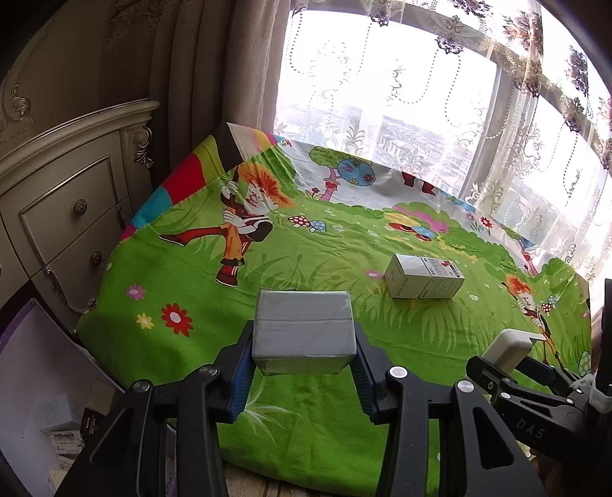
Q1. How much distance separates the camera from the grey-white box at pixel (x=302, y=331)?
a) 9.8 centimetres
b) 20.9 centimetres
c) 4.5 centimetres
d) 2.1 centimetres
A1. a

Q2. depth from camera for the cartoon-print cloth at pixel (x=325, y=413)
a) 16.3 centimetres
b) 34.8 centimetres
c) 74.0 centimetres
A2. a

Q3. Along the viewing direction, how far away is the surface at (x=269, y=389)?
a) 17.3 centimetres
b) 8.4 centimetres
A3. a

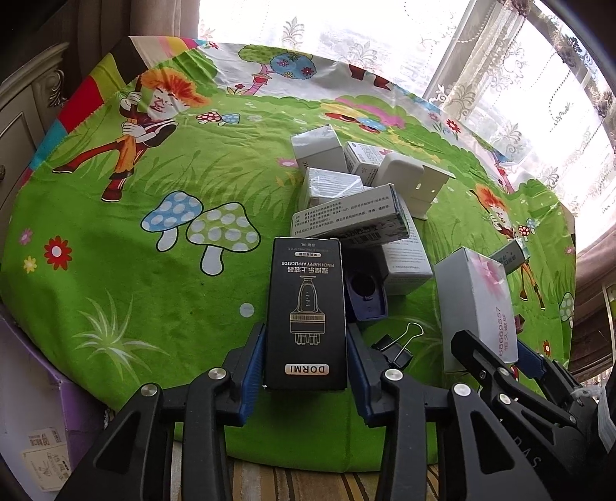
Q4. How much distance separates the camera from the black binder clip at pixel (x=397, y=351)?
a) 69.3 centimetres
b) 23.6 centimetres
c) 40.4 centimetres
d) 13.8 centimetres
A4. d

Q5. depth from camera for the surface at (x=353, y=118)
a) 86.3 centimetres
b) 136.5 centimetres
c) 54.6 centimetres
d) 34.5 centimetres
A5. d

Q6. Along the viewing direction, how far away is the green cartoon cloth at pixel (x=116, y=239)?
a) 14.6 centimetres
b) 7.2 centimetres
c) 30.0 centimetres
d) 3.5 centimetres
A6. a

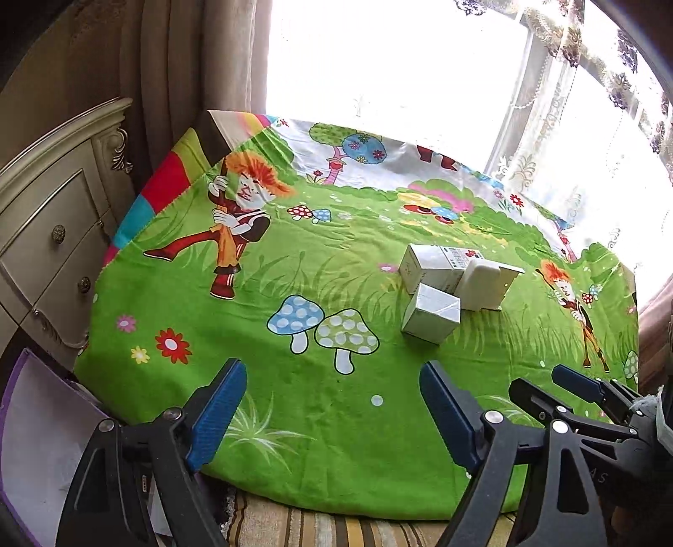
Q7. How much distance separates the camera from the green cartoon cloth at pixel (x=295, y=404)?
a) 123.4 centimetres
b) 18.7 centimetres
c) 35.1 centimetres
d) 65.8 centimetres
A7. b

Q8. depth from camera for the white plastic housing at pixel (x=488, y=284)
a) 24.7 centimetres
b) 41.6 centimetres
A8. a

Q9. Along the viewing direction, how far away is the silver-white cube at pixel (x=430, y=313)?
a) 9.9 centimetres
b) 21.7 centimetres
c) 4.5 centimetres
A9. b

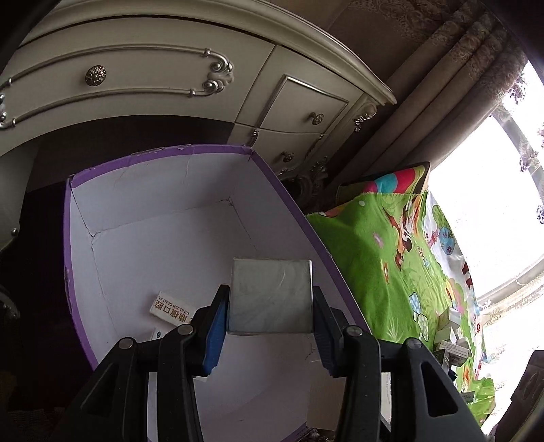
Q10. How much distance separates the camera from the green cartoon sheet at pixel (x=381, y=258)?
a) 24.4 centimetres
b) 13.8 centimetres
c) 7.8 centimetres
A10. a

Q11. depth from camera for the small silver-grey box at pixel (x=271, y=292)
a) 10.4 centimetres
b) 49.7 centimetres
c) 22.7 centimetres
A11. a

Q12. Along the viewing direction, how far away is the large open cardboard box at pixel (x=163, y=218)?
a) 19.7 centimetres
b) 27.8 centimetres
c) 14.0 centimetres
d) 9.9 centimetres
A12. b

